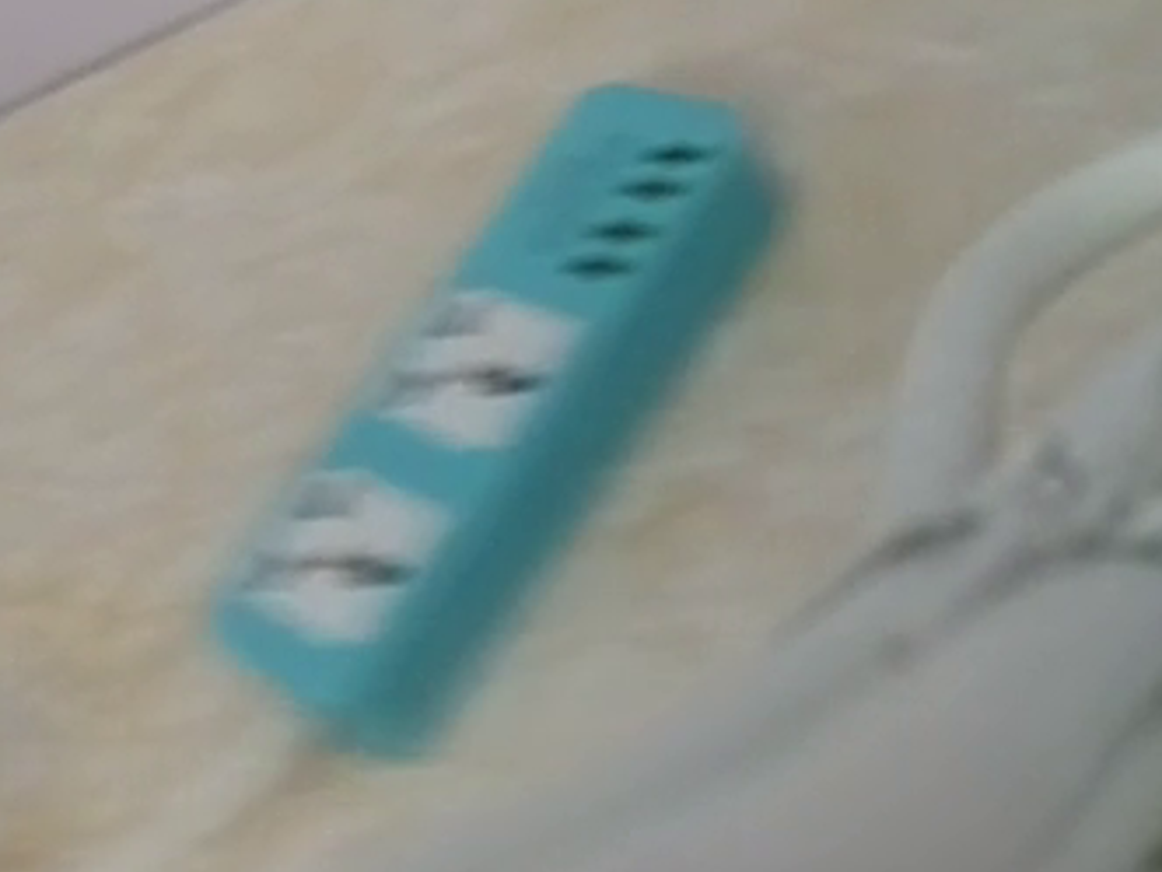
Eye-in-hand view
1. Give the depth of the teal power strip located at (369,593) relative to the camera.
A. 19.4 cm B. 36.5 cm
B.
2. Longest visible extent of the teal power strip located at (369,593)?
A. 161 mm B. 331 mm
A.
